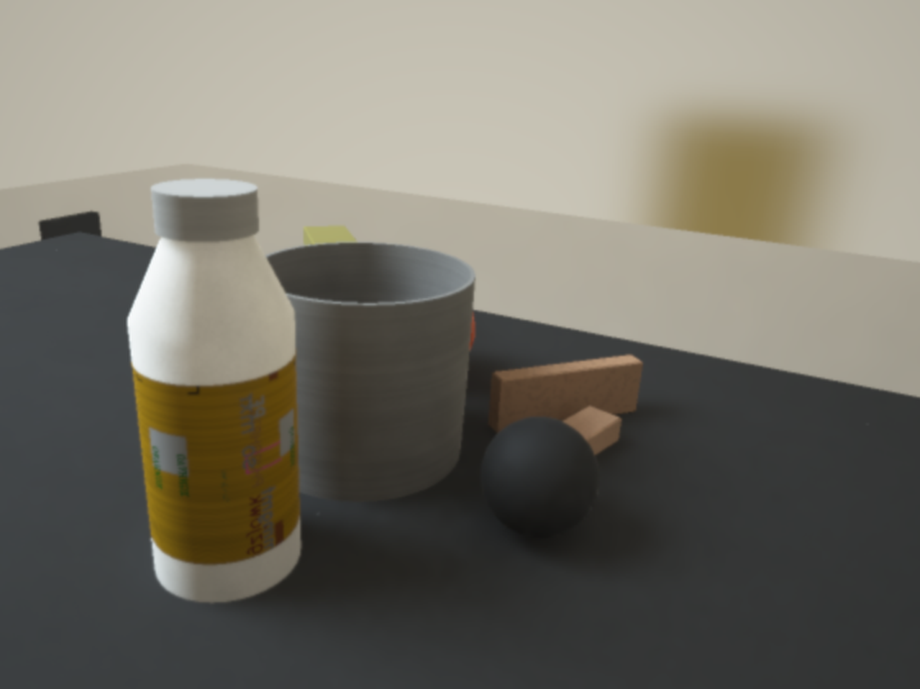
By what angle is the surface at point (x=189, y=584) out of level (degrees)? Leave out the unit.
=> 90
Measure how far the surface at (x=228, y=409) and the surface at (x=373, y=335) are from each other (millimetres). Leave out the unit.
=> 68
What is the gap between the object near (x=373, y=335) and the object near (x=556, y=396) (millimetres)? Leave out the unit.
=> 19
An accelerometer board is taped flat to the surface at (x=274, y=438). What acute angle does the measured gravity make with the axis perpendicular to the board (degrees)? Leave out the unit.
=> 90
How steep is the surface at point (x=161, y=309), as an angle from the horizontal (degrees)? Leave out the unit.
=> 65
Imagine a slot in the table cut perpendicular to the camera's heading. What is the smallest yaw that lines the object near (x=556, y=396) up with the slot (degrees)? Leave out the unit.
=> 23
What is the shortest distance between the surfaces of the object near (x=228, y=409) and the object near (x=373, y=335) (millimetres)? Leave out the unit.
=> 17
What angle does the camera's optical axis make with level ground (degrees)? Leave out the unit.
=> 22
